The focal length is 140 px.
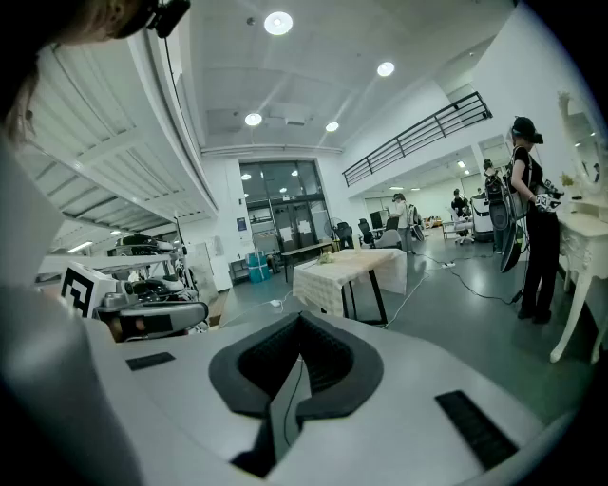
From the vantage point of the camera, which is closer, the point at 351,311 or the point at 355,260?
the point at 355,260

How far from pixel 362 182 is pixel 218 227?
19.229 feet

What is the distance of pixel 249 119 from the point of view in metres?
3.413

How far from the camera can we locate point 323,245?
10.613 ft

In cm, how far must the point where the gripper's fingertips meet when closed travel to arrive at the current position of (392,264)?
135.1

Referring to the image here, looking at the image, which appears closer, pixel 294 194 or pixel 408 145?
pixel 408 145

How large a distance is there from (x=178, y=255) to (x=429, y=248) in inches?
197.25

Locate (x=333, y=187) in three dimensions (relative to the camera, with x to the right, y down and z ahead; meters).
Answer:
(1.484, -2.465, 6.353)

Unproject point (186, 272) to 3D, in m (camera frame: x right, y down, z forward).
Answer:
(-1.307, 0.369, 1.355)

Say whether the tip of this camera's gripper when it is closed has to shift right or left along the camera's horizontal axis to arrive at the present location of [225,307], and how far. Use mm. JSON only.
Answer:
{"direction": "left", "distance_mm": 1548}

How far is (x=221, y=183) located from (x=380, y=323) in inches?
220.91

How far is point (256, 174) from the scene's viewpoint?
527.0 cm

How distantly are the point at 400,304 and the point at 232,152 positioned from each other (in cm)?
614.9

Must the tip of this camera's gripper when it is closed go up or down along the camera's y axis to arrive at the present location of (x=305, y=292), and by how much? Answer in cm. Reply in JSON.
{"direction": "down", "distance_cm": 41.8}

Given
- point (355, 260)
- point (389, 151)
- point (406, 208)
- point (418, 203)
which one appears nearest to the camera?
point (355, 260)

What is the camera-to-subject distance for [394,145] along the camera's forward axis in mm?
3938

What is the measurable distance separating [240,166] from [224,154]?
0.805m

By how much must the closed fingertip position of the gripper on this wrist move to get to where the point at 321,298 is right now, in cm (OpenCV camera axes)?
(15.1, 37.3, 89.8)

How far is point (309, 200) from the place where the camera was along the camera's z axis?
6.104 m

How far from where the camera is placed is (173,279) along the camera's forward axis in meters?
1.148

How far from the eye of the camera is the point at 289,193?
18.901ft

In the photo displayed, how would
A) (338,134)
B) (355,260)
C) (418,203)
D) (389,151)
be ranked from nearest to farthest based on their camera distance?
(355,260), (389,151), (338,134), (418,203)

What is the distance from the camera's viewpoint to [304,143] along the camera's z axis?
5771 millimetres

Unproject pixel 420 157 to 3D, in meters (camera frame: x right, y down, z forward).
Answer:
(3.589, -2.533, 3.252)

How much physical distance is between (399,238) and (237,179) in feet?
17.069

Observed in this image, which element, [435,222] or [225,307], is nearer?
[225,307]

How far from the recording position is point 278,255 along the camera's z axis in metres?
5.147
